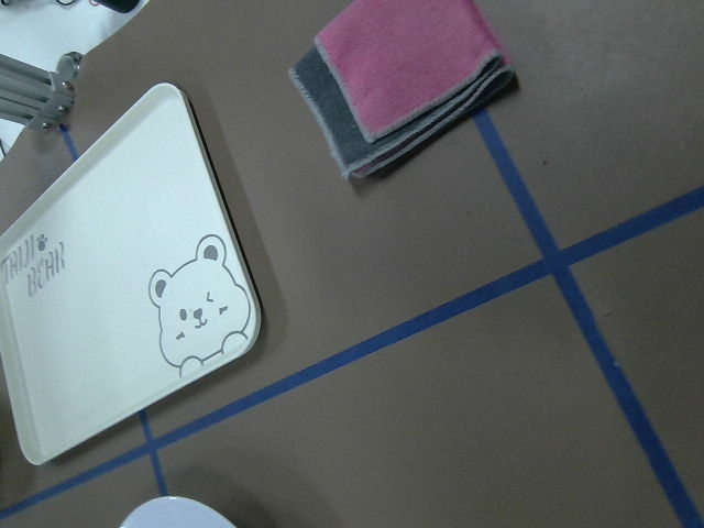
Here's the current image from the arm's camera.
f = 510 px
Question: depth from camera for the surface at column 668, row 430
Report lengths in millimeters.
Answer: 263 mm

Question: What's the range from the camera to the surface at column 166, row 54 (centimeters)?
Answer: 49.0 cm

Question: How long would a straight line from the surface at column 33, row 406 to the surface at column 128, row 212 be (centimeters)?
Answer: 25.8 cm

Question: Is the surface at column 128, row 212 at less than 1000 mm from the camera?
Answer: Yes

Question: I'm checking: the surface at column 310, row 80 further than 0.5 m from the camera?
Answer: No

